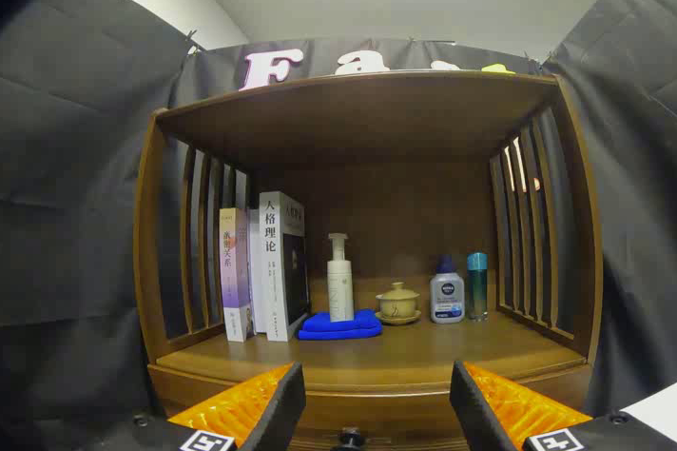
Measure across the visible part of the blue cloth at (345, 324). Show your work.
Actual size ≈ 12.8 cm
Edge pixels: (301, 328), (380, 322)
Apparent size = √((380 − 301)² + (328 − 322)²) = 79 px
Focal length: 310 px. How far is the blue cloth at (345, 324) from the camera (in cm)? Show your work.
Depth = focal length × actual size ÷ apparent size = 310 × 12.8 ÷ 79 = 50.2 cm
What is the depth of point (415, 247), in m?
0.651
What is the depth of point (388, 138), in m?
0.508
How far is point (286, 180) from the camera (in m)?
0.668
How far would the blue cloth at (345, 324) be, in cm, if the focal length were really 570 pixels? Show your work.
Depth = focal length × actual size ÷ apparent size = 570 × 12.8 ÷ 79 = 92.4 cm
